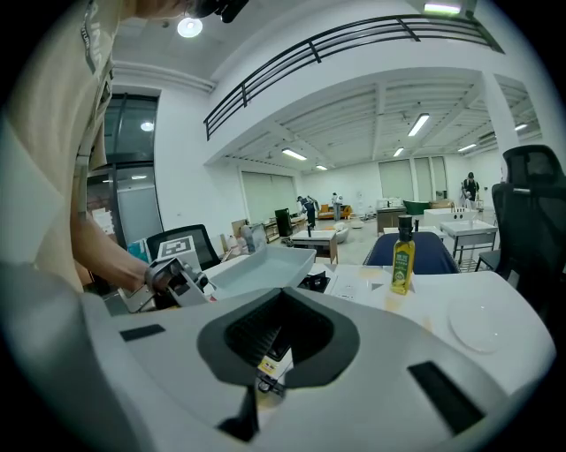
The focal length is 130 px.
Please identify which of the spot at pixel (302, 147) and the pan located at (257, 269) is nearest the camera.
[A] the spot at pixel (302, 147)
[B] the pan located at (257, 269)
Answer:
B
